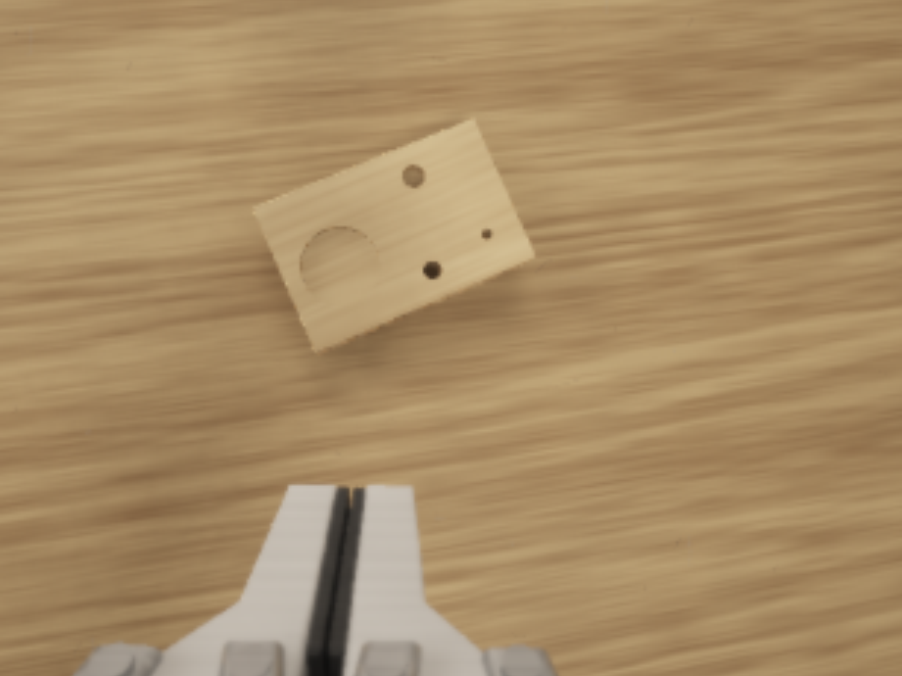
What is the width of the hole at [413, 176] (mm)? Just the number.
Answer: 10
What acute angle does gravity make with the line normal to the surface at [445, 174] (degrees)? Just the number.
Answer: 0
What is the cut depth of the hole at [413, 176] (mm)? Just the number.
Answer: 8
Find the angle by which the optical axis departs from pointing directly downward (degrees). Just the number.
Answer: 7
